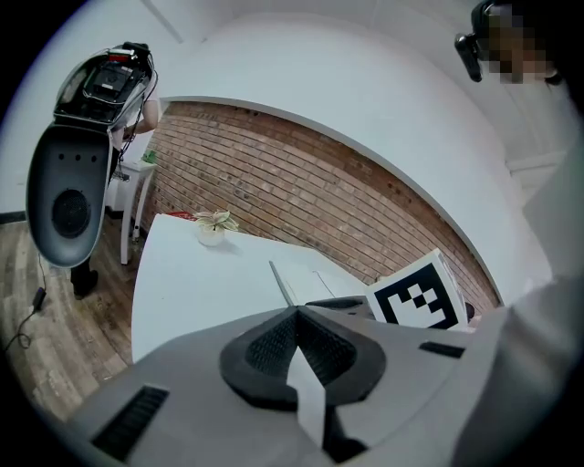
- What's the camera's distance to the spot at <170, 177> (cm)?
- Roughly 93.7 cm from the viewpoint.
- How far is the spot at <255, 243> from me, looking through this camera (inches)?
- The spot at <255, 243> sits about 18.4 in away.
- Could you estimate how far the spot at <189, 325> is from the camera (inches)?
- About 4.6 in.
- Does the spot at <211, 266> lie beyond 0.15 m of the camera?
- Yep
